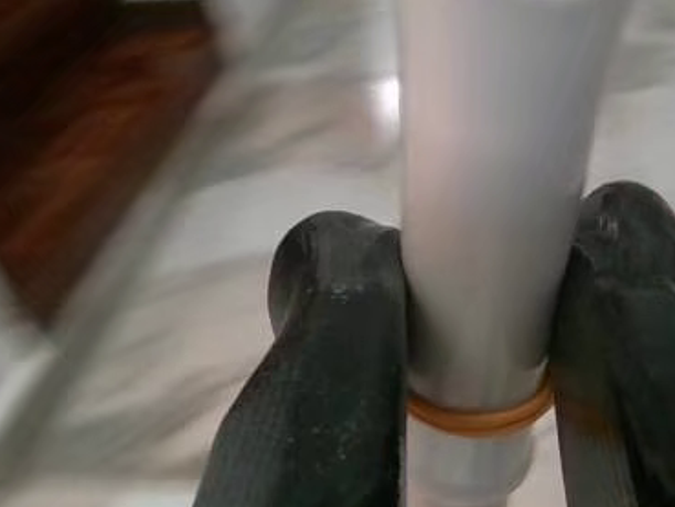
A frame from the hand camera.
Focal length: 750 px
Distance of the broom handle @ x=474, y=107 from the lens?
~68 millimeters
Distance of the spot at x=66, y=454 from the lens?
~1041 millimeters
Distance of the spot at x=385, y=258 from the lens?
~89 millimeters
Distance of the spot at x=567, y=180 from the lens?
~76 millimeters
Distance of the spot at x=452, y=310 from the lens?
~84 millimeters
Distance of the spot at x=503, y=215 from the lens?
~75 millimeters
